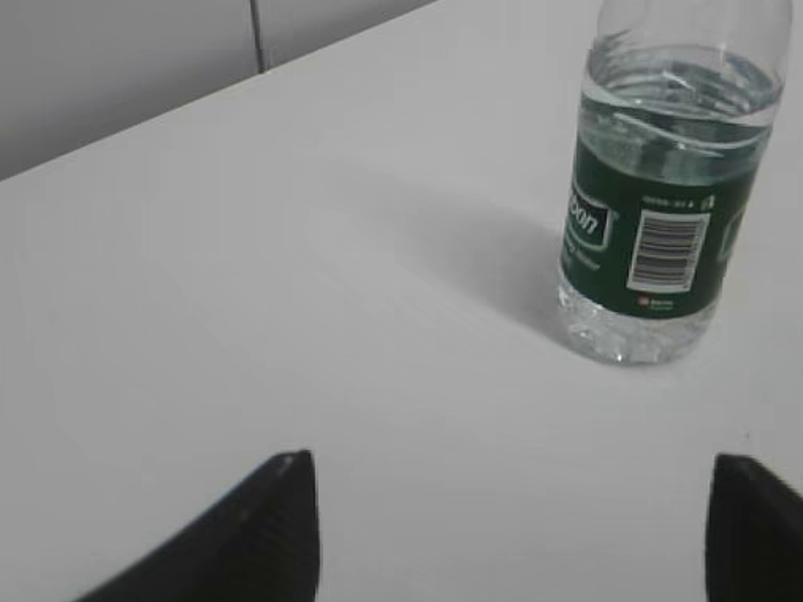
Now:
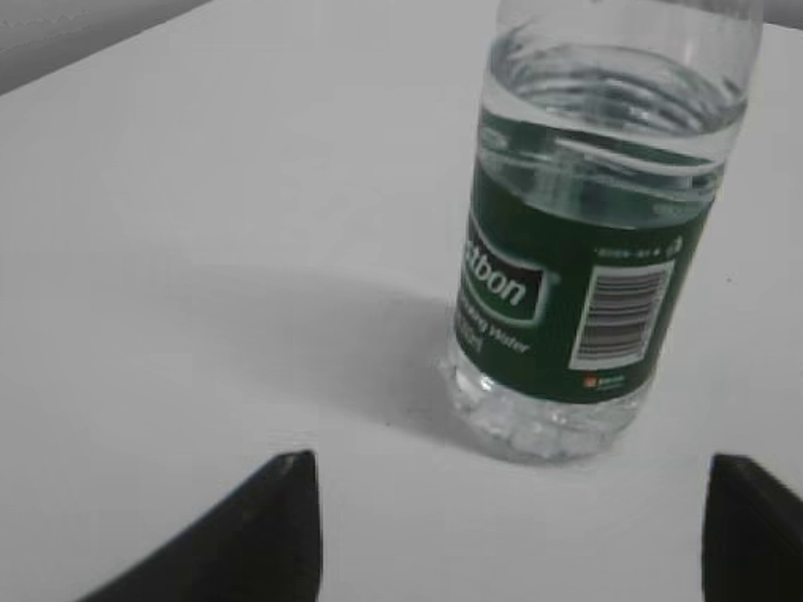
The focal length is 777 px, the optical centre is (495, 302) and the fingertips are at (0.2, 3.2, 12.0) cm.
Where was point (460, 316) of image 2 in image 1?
[563, 240]
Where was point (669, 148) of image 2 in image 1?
[715, 126]
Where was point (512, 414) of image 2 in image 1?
[594, 321]
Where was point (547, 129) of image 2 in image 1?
[623, 110]
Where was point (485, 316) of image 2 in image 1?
[573, 240]
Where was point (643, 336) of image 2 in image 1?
[687, 271]
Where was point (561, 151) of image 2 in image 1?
[631, 126]
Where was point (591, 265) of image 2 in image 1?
[640, 209]
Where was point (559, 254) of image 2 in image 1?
[619, 199]
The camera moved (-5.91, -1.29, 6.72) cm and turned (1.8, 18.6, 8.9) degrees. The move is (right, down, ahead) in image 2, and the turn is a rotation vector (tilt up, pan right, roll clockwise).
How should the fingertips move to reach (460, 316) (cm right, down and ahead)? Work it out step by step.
In image 1: (563, 240)
Lens distortion: small
Without the rotation = (563, 240) rotated by (-1.8, -18.6, -8.9) degrees = (299, 273)
Disparity in x = 299 - 460 = -161 px
Pixels from centre = 299 - 495 = -196 px
Depth = (focal length * move right - pixels from centre * move ahead) / disparity = (777 * (-5.91) - (-196) * 6.72) / (-161) = (-4592.07 - (-1317.12)) / (-161) = -3274.95 / (-161) = 20.3 cm
Right of the camera = (x - centre x) * depth / focal length = (460 - 495) * 20.3 / 777 = -0.9 cm
Down from the camera = (y - centre y) * depth / focal length = (316 - 302) * 20.3 / 777 = 0.4 cm
Offset = (right, down, depth) - fingertips = (-0.9, 0.4, 20.3) - (0.2, 3.2, 12.0) = (-1.1, -2.8, 8.3) cm
Between the fingers? no
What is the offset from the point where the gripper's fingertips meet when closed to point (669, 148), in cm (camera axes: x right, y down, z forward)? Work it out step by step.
In image 1: (715, 126)
Lens distortion: small
Without the rotation = (715, 126) rotated by (-1.8, -18.6, -8.9) degrees = (431, 145)
Disparity in x = 431 - 669 = -238 px
Pixels from centre = 431 - 495 = -64 px
Depth = (focal length * move right - pixels from centre * move ahead) / disparity = (777 * (-5.91) - (-64) * 6.72) / (-238) = (-4592.07 - (-430.08)) / (-238) = -4161.99 / (-238) = 17.5 cm
Right of the camera = (x - centre x) * depth / focal length = (669 - 495) * 17.5 / 777 = 3.9 cm
Down from the camera = (y - centre y) * depth / focal length = (148 - 302) * 17.5 / 777 = -3.5 cm
Offset = (right, down, depth) - fingertips = (3.9, -3.5, 17.5) - (0.2, 3.2, 12.0) = (3.7, -6.7, 5.5) cm
Between the fingers? no
